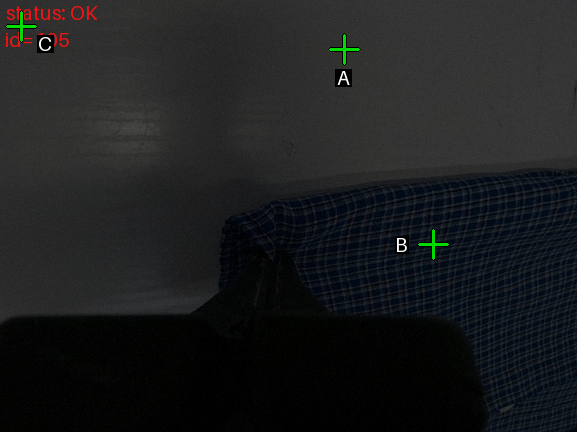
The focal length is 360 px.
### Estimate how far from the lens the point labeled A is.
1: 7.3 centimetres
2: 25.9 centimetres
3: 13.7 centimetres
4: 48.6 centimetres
3

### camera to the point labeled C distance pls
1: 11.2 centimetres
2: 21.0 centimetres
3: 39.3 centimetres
1

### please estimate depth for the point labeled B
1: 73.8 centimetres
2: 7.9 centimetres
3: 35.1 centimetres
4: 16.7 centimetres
4

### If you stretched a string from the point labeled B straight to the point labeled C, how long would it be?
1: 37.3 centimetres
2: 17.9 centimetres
2

